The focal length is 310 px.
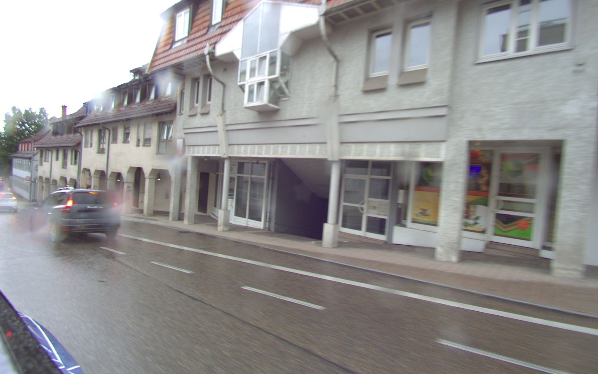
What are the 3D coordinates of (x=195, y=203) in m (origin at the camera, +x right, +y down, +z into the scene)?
(-5.02, 0.85, 15.79)

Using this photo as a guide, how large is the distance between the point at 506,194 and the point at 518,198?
0.27m

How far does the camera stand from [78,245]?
8.82 meters

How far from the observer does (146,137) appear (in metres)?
20.5

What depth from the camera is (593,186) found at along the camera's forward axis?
5.80 m

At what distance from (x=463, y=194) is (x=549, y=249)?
2729mm

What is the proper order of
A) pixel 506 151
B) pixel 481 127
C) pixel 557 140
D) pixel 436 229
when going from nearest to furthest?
pixel 481 127
pixel 557 140
pixel 506 151
pixel 436 229

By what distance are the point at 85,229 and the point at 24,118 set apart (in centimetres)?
7039

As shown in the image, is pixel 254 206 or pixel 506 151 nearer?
pixel 506 151

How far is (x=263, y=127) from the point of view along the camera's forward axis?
1137 centimetres

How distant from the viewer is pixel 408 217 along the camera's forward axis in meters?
10.5

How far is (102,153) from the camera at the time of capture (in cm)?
2594

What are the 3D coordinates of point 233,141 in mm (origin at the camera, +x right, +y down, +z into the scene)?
(-2505, -1746, 12690)

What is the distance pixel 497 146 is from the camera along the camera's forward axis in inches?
333

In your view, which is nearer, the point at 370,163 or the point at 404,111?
the point at 404,111

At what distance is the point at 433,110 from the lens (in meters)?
7.46

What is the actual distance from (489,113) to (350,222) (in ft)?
21.7

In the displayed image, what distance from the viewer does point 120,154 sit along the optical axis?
906 inches

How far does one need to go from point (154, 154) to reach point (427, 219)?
652 inches

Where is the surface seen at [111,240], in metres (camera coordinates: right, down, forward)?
(-5.79, 1.68, 9.86)

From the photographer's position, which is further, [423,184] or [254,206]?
[254,206]

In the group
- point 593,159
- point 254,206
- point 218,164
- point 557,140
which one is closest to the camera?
point 593,159

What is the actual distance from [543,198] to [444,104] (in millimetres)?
3504
